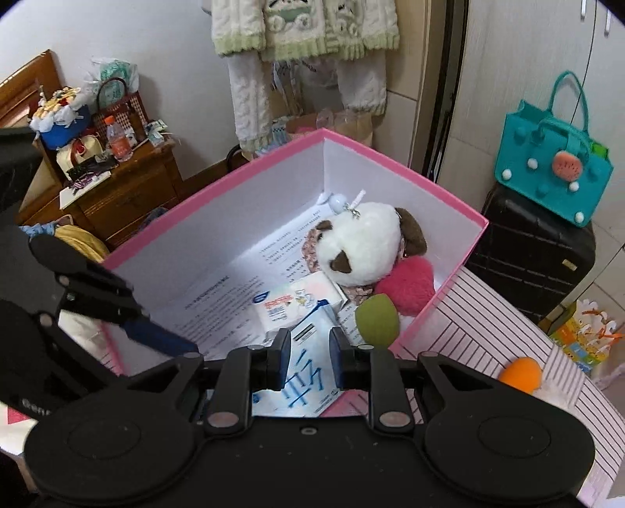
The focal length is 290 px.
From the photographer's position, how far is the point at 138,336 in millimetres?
160

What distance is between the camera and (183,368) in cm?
7.8

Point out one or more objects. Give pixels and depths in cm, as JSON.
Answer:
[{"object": "wipes pack", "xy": [308, 375], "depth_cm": 23.4}]

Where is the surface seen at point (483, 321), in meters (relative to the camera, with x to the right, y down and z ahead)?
(0.192, 0.055, 0.274)

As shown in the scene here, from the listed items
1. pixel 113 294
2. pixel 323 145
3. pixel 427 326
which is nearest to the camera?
pixel 113 294

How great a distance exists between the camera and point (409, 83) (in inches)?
33.47

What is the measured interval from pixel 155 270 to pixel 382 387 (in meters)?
0.25

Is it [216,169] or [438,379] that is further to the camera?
[216,169]

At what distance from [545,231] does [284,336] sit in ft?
2.40

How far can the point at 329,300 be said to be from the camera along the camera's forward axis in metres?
0.27

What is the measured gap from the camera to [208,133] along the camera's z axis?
1.28 m

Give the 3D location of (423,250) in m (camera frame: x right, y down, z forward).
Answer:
(0.120, -0.022, 0.286)

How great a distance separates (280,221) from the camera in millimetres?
350

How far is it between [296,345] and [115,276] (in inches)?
6.13

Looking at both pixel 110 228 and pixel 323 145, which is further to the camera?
pixel 110 228

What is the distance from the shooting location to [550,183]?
0.49m

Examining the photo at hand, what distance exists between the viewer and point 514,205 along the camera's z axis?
576 millimetres

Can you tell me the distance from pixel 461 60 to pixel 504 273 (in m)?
0.64
